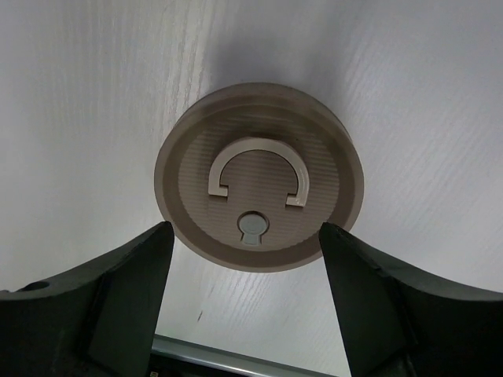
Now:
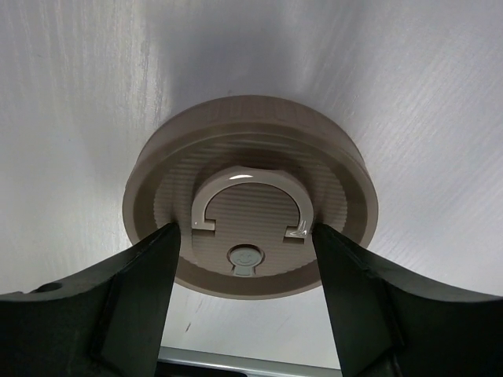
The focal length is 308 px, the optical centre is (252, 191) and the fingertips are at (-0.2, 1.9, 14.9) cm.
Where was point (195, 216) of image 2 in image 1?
[211, 181]
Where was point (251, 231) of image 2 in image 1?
[258, 198]
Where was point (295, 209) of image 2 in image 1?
[294, 176]
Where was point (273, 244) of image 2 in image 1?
[277, 212]
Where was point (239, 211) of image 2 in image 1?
[248, 177]
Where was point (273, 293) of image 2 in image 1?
[278, 265]
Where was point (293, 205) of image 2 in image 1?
[292, 172]
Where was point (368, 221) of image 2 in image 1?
[356, 190]
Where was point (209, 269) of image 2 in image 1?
[222, 240]
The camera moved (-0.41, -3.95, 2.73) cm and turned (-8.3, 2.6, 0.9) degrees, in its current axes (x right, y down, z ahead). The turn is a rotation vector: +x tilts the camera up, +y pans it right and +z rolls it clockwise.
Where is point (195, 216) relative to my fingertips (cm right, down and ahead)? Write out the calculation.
In image 1: (211, 181)
Lens distortion: small
Without the rotation = (211, 181) rotated by (8.3, -2.6, -0.9) degrees = (195, 136)
Shift in y = 136 - 216 = -80 px
Pixels from centre = 136 - 191 = -55 px
Depth = (focal length × move down - pixels from centre × move ahead) / shift = (308 × (-3.95) - (-55) × 2.73) / (-80) = (-1216.6 - (-150.15)) / (-80) = -1066.45 / (-80) = 13.3 cm
Right of the camera = (x - centre x) × depth / focal length = (195 - 252) × 13.3 / 308 = -2.5 cm
Down from the camera = (y - centre y) × depth / focal length = (216 - 191) × 13.3 / 308 = 1.1 cm
From the fingertips = (right, down, depth) - fingertips = (-2.5, 1.1, 13.3) - (-0.2, 1.9, 14.9) = (-2.3, -0.8, -1.6) cm
Between the fingers? maybe
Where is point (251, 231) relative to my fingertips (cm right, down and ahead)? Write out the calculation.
In image 1: (258, 198)
Lens distortion: small
Without the rotation = (258, 198) rotated by (8.3, -2.6, -0.9) degrees = (244, 153)
Shift in y = 153 - 231 = -78 px
Pixels from centre = 153 - 191 = -38 px
Depth = (focal length × move down - pixels from centre × move ahead) / shift = (308 × (-3.95) - (-38) × 2.73) / (-78) = (-1216.6 - (-103.74)) / (-78) = -1112.86 / (-78) = 14.3 cm
Right of the camera = (x - centre x) × depth / focal length = (251 - 252) × 14.3 / 308 = 0.0 cm
Down from the camera = (y - centre y) × depth / focal length = (231 - 191) × 14.3 / 308 = 1.9 cm
From the fingertips = (right, down, depth) - fingertips = (0.0, 1.9, 14.3) - (-0.2, 1.9, 14.9) = (0.2, 0.0, -0.6) cm
Between the fingers? yes
